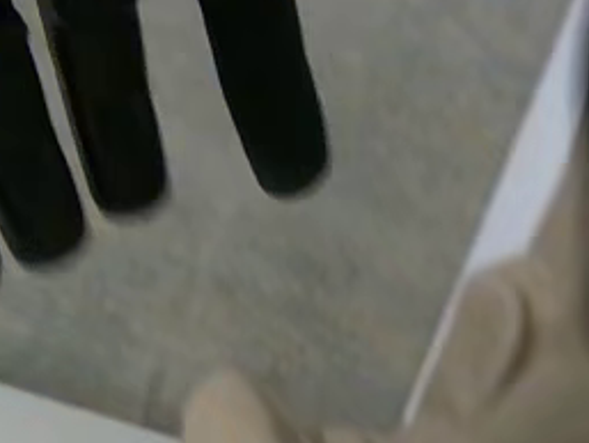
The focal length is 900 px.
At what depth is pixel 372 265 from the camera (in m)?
0.487

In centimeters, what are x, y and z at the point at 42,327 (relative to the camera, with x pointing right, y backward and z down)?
(-13.1, -45.9, 5.5)

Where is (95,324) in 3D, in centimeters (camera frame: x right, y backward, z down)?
(-10.5, -46.4, 5.4)

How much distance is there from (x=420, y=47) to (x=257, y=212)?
117mm

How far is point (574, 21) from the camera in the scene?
48.4cm

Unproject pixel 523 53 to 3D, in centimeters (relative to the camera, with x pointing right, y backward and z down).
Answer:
(11.7, -49.0, -8.4)

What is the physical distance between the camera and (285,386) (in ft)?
1.595

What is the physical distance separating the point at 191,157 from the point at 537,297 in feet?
0.620

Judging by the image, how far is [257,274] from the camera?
0.476m

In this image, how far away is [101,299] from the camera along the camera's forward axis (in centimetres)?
46.3

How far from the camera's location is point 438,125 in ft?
1.595

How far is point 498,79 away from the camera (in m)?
0.489

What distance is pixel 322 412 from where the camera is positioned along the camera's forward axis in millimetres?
491

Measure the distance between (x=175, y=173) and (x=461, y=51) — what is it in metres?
0.159

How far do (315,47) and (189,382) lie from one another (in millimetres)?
185

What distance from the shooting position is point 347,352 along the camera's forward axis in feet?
1.609
